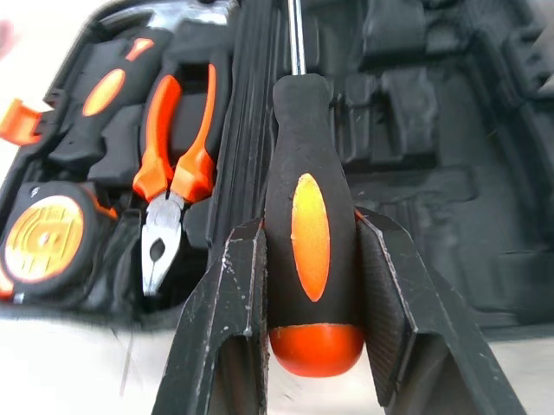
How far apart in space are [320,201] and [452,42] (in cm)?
17.0

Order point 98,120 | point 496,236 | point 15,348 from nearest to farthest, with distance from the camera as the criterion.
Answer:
point 496,236 → point 15,348 → point 98,120

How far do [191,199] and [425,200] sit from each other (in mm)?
108

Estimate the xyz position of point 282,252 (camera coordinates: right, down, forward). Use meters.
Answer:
(0.001, 0.010, 0.077)

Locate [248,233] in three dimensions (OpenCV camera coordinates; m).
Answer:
(-0.007, 0.006, 0.079)

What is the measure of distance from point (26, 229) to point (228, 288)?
0.157m

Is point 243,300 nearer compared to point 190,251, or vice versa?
point 243,300

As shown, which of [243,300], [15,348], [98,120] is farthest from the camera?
[98,120]

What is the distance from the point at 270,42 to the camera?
0.673 ft

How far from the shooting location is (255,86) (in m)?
0.188

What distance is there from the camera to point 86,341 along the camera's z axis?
0.534 ft

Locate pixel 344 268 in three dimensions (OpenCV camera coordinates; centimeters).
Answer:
(1.4, 1.3, 7.5)

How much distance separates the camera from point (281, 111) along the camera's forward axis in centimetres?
10.4

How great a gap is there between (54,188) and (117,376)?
0.100m

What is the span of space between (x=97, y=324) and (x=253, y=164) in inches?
3.85

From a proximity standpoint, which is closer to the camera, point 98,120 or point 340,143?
point 340,143

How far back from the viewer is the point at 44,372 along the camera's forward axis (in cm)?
16.0

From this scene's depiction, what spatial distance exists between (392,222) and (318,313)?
0.026m

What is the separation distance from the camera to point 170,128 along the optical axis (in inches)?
7.85

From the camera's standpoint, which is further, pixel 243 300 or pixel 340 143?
pixel 340 143

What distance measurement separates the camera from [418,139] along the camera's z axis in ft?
0.525

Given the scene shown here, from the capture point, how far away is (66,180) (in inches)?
7.78

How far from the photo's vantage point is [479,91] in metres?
0.177
